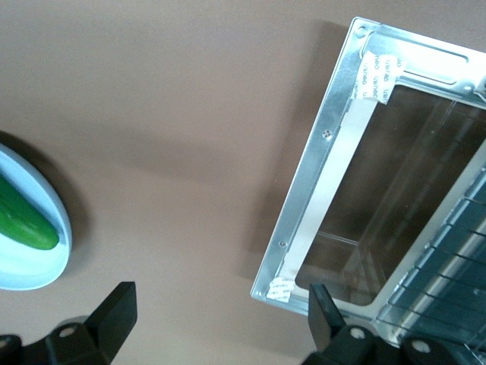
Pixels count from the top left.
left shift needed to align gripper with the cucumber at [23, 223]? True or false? True.
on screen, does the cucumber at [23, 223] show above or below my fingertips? Above.
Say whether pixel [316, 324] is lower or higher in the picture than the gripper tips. Lower.
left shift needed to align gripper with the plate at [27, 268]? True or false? True.
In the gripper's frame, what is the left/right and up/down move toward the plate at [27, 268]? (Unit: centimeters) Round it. Left 29 centimeters and down 9 centimeters.
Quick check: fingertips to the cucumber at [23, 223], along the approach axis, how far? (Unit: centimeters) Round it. Roughly 17 centimeters.
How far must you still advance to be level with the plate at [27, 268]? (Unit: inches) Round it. Roughly 9 inches.
